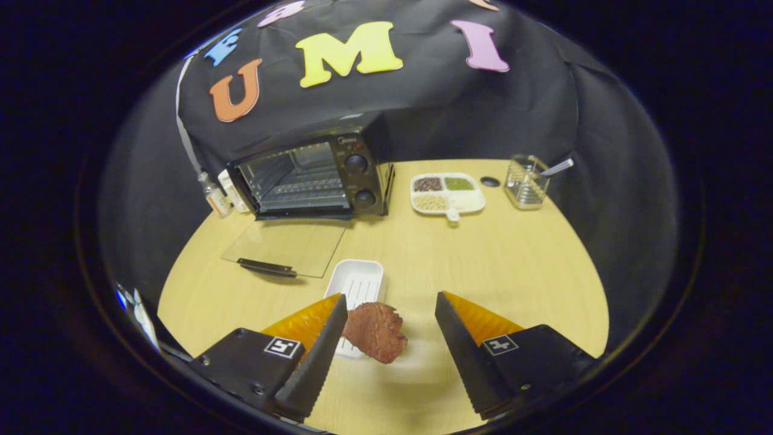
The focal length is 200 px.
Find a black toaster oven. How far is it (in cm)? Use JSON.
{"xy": [317, 171], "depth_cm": 49.6}
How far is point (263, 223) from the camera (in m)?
0.428
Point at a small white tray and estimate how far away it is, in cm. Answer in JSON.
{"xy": [465, 201], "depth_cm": 36.9}
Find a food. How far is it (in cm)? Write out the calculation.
Position in the image: (430, 203)
Opposite edges: (414, 203), (447, 203)
Size in pixels = 447 - 414 = 33 px
Physical size: about 6.5 cm
Depth = focal length * physical size / size in pixels = 200 * 6.5 / 33 = 39.4 cm
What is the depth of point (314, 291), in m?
0.259
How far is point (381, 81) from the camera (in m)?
0.452
